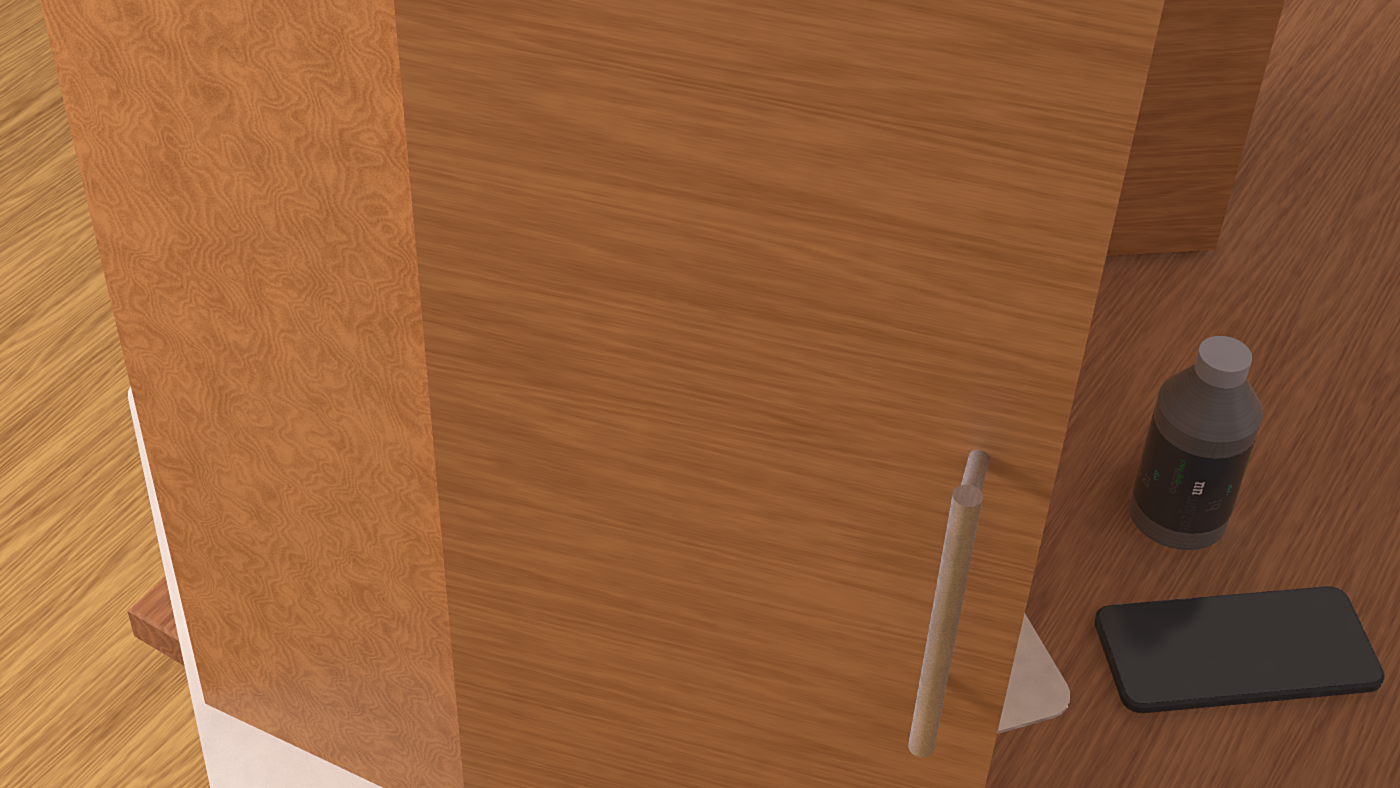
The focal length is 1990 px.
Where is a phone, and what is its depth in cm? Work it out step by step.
Pixel: (1237, 649)
Endpoints: (1107, 660), (1367, 637)
Size in the image = √((1367 − 1107)² + (660 − 637)²) = 261 px
Actual size ≈ 15.5 cm
Distance = focal length × actual size ÷ size in the image = 1990 × 15.5 ÷ 261 = 118.2 cm
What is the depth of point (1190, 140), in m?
1.331
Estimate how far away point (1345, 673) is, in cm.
113.5
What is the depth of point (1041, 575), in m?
1.191
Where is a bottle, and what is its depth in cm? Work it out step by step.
Pixel: (1197, 448)
Endpoints: (1149, 427), (1249, 457)
Size in the image = √((1249 − 1149)² + (457 − 427)²) = 104 px
Actual size ≈ 6.0 cm
Distance = focal length × actual size ÷ size in the image = 1990 × 6.0 ÷ 104 = 114.8 cm
